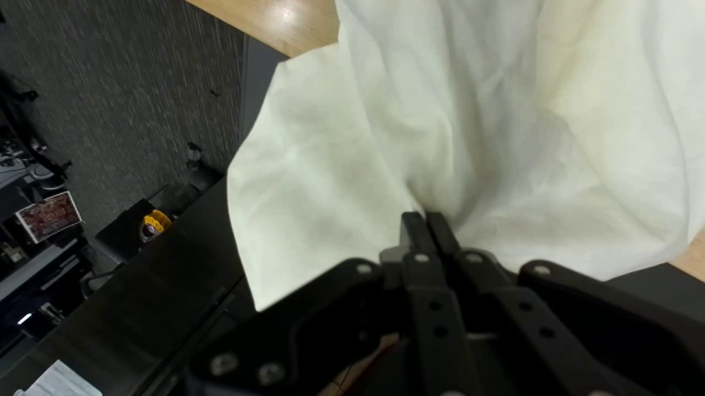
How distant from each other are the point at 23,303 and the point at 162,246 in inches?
164.96

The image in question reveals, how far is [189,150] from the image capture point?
2723mm

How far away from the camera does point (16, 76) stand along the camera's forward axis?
11.365ft

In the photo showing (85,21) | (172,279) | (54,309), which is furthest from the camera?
(54,309)

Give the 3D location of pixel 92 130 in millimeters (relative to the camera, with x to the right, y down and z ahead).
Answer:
(-2166, -563, 3364)

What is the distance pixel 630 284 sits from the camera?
1.557 feet

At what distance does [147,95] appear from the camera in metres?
2.553

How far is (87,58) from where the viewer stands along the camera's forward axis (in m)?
2.652

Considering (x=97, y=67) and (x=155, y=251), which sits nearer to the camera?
(x=155, y=251)

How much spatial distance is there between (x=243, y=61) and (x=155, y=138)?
1354 mm

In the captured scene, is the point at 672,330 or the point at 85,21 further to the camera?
the point at 85,21

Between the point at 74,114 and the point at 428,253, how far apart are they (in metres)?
4.044

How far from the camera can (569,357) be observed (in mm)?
77

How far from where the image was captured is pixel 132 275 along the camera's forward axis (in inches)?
79.65

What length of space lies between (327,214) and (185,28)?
212.0cm

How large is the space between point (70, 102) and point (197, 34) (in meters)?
1.982

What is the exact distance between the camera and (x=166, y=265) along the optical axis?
209.7 cm

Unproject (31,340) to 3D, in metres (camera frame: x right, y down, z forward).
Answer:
(-4.150, 1.841, 5.221)

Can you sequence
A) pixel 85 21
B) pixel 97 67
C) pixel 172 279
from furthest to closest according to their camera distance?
1. pixel 97 67
2. pixel 85 21
3. pixel 172 279

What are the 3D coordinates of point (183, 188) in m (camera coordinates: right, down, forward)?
(-1.141, -0.066, 2.715)

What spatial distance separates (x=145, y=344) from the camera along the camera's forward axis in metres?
1.821

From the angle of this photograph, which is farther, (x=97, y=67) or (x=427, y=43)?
(x=97, y=67)

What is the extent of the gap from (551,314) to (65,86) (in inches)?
152.47
